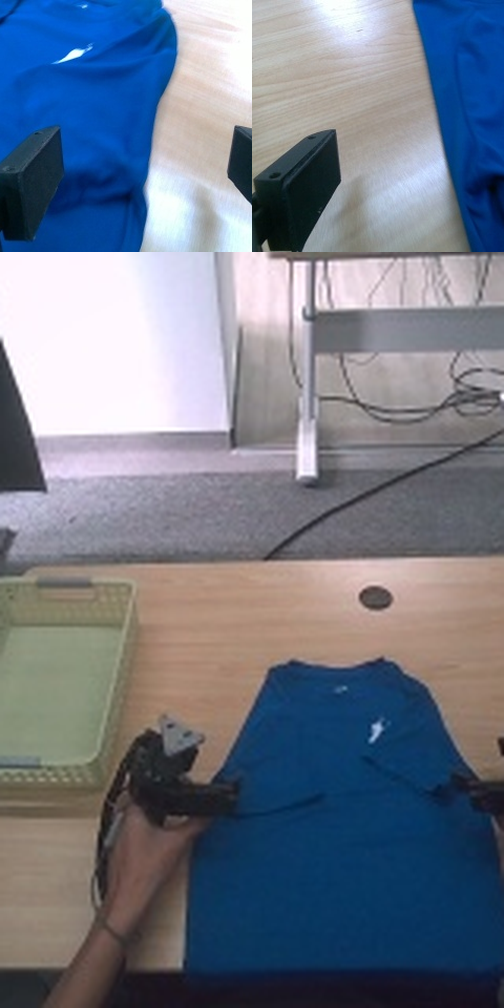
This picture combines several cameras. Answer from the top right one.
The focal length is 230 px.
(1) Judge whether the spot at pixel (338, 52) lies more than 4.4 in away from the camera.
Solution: yes
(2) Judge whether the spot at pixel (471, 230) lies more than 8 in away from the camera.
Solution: no
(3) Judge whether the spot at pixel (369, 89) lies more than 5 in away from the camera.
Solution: yes
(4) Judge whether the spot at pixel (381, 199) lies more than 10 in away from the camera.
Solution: no
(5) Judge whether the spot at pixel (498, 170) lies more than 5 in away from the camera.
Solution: no
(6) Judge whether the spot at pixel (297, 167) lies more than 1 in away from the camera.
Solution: yes
